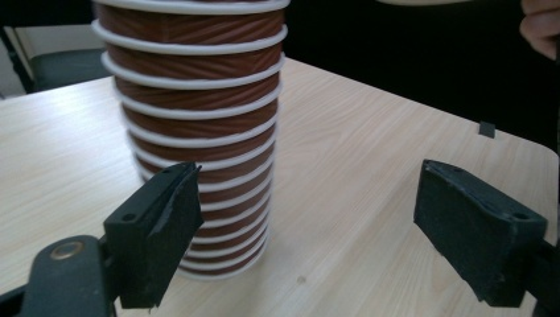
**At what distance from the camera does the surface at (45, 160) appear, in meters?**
0.292 m.

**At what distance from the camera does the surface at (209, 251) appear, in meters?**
0.185 m.

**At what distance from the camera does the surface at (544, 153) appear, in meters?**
0.378 m.

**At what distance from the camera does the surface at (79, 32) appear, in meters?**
1.209 m.

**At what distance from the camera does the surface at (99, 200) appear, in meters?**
0.255 m.

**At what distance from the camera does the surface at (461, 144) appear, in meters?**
0.384 m.

